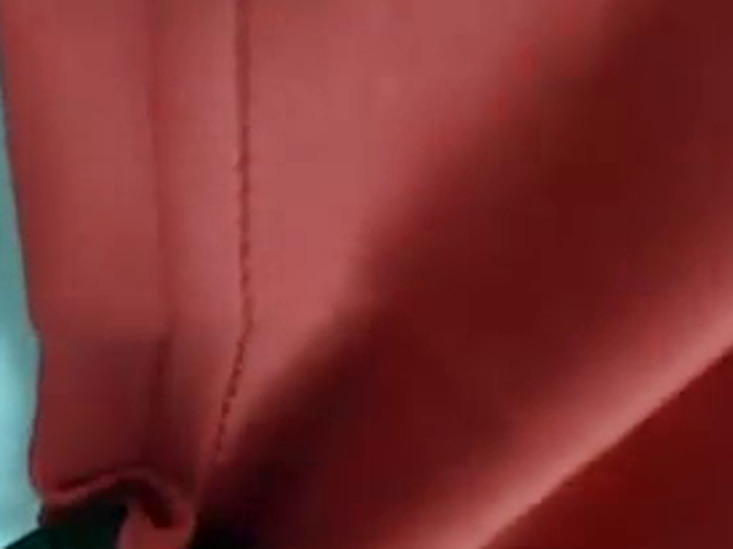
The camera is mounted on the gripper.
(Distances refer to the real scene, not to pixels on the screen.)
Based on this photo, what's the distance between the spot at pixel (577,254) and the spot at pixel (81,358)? 1.9 inches
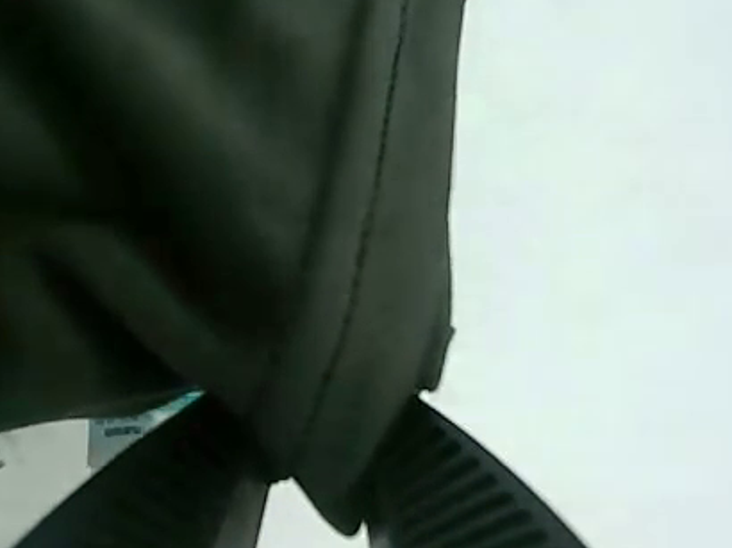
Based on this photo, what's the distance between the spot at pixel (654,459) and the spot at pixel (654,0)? 4.6 inches
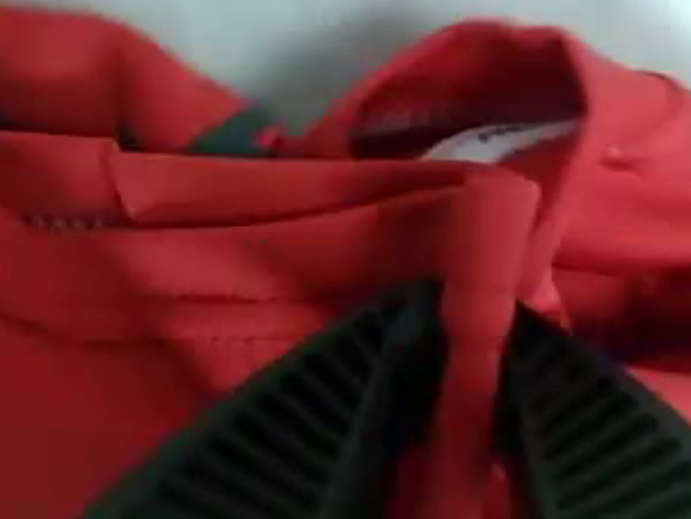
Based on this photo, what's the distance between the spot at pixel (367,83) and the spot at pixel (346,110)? 0.2 inches
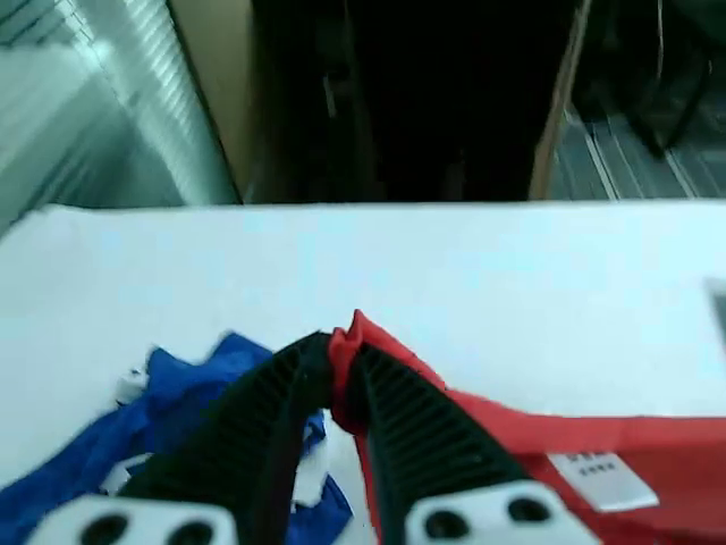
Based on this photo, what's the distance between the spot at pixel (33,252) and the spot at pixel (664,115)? 82.3 inches
